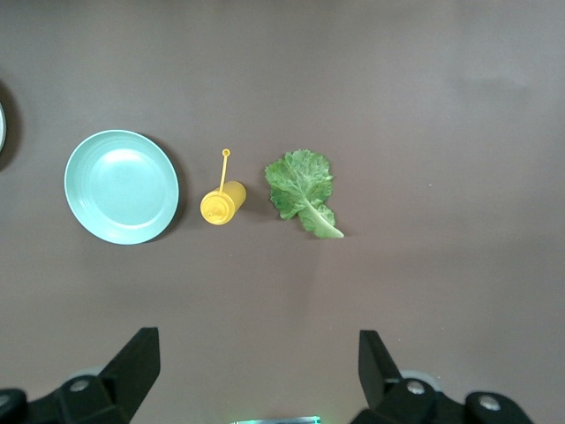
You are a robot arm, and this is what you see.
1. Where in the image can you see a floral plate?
I'd need a view that shows the floral plate, and this one doesn't.
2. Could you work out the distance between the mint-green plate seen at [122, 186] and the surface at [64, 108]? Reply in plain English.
The distance is about 0.164 metres.
